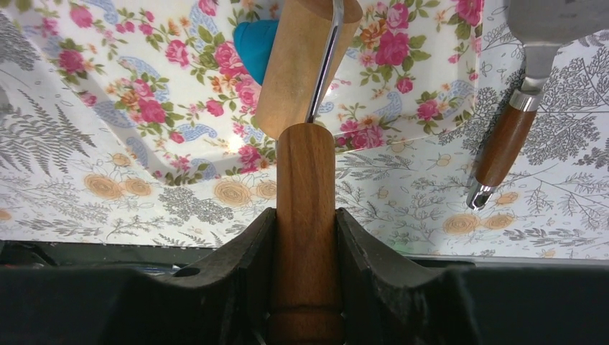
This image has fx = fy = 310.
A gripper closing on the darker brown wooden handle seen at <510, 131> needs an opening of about 25 mm.
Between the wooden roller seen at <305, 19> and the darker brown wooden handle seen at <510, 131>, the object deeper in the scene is the darker brown wooden handle.
